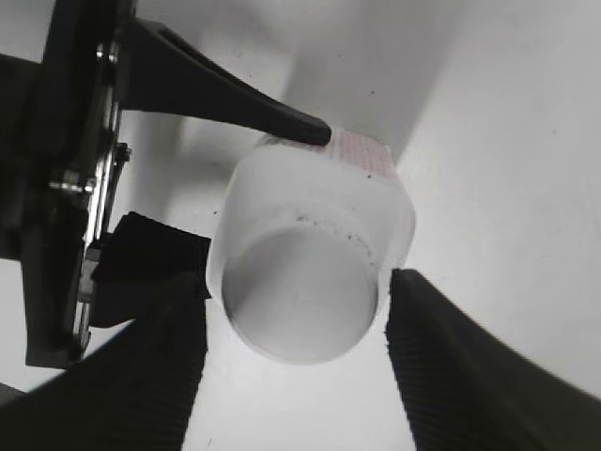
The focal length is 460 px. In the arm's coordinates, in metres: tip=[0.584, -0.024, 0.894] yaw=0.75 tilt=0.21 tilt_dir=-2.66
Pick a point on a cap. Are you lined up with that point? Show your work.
Cap: at (299, 294)
Going straight down, the gripper lands at: (298, 305)
Gap right in the picture ~ 0.003 m
Gap up in the picture ~ 0.009 m
Picture right, in the arm's axes = (cos(yaw), sin(yaw)) = (cos(0.75), sin(0.75)) = (0.732, 0.682)
Picture up, in the arm's axes = (-sin(yaw), cos(yaw)) = (-0.682, 0.732)
Move = gap right * picture right + gap up * picture up = 0.003 * (0.732, 0.682) + 0.009 * (-0.682, 0.732) = (-0.004, 0.009) m
Goal = tip + move = (0.584, -0.024) + (-0.004, 0.009) = (0.580, -0.015) m
Distance to move = sqrt((-0.004)**2 + 0.009**2) = 0.010 m
Lined up (within 0.02 m)? 0.010 < 0.02, so yes
